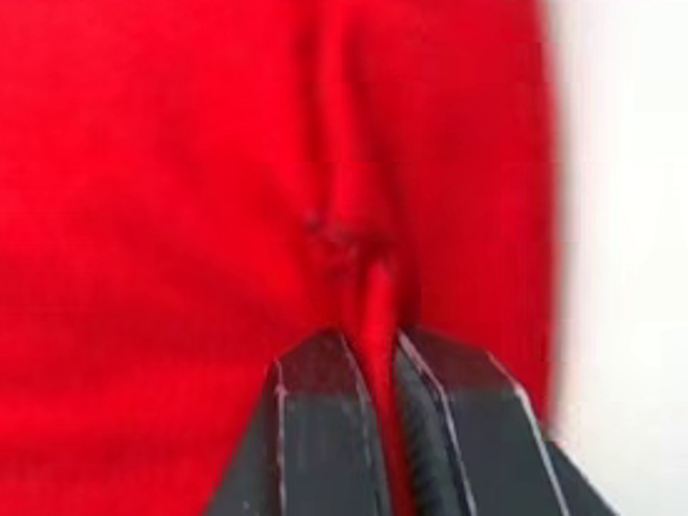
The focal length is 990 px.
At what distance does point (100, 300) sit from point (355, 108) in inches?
1.40

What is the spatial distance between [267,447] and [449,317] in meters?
0.030

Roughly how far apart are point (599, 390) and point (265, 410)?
3.9 cm

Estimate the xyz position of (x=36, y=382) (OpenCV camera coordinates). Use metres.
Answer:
(-0.034, 0.014, 0.105)

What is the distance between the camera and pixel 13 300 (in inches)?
4.34

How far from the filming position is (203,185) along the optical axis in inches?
4.48

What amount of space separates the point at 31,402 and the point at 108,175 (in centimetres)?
2.9

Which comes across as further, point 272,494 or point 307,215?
point 307,215

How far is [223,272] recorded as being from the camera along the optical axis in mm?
108

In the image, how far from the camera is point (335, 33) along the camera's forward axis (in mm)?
115

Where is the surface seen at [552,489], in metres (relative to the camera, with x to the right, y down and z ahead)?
(0.014, 0.016, 0.070)

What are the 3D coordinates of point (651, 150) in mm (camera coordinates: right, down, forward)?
(34, -12, 113)

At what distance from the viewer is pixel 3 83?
0.423 ft

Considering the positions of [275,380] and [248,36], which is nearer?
[275,380]

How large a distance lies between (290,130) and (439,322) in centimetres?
2.9

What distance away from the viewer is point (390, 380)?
0.088m

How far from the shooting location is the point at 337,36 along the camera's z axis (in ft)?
0.375

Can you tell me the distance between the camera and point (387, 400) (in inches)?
3.40

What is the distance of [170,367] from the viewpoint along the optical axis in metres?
0.104

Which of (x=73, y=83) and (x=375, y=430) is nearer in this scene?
(x=375, y=430)

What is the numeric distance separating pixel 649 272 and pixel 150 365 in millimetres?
54
